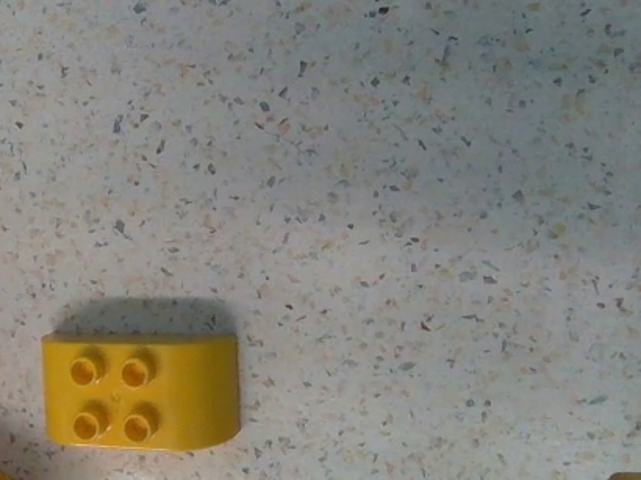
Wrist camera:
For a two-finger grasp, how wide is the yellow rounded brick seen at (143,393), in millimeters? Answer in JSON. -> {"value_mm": 33}
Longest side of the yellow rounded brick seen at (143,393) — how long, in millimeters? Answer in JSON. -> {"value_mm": 59}
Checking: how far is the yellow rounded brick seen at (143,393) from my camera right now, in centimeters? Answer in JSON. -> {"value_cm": 18}
